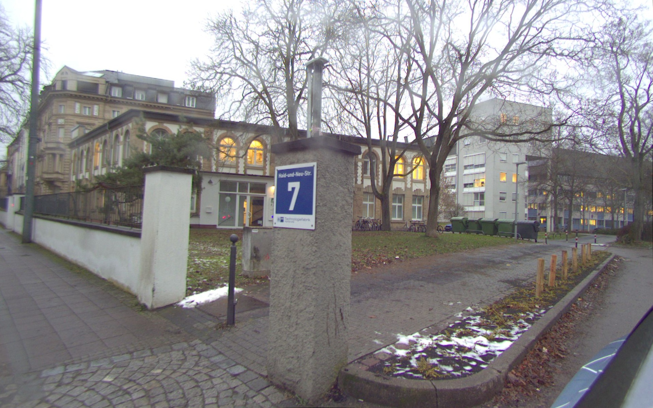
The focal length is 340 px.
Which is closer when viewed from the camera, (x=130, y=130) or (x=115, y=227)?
(x=115, y=227)

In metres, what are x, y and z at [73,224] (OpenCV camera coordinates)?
(-6.13, 0.57, 8.32)

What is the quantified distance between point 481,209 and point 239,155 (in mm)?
43613

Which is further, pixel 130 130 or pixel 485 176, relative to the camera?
pixel 485 176

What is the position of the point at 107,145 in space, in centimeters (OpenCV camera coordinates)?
(-1762, -433, 2770)

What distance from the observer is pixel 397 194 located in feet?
101

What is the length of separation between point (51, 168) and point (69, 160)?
462 inches

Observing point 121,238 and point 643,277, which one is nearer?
point 121,238

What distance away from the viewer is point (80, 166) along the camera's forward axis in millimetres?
34406

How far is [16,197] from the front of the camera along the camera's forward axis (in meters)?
17.2

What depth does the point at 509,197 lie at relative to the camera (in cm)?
5357

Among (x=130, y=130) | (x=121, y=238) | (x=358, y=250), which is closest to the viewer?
(x=121, y=238)

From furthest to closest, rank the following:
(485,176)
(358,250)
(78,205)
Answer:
(485,176) > (358,250) > (78,205)

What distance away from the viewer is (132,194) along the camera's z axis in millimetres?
6031

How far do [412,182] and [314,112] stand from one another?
2904 centimetres

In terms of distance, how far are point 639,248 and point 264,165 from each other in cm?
2470

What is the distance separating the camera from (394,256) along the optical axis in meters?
9.94

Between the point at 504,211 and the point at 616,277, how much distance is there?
1941 inches

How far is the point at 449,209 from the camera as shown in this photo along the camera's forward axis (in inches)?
2146

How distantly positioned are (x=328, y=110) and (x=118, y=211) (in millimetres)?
5525

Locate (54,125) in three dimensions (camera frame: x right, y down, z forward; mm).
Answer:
(-35890, -9589, 45320)

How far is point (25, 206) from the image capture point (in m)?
12.3

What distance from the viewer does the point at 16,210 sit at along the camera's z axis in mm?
17189
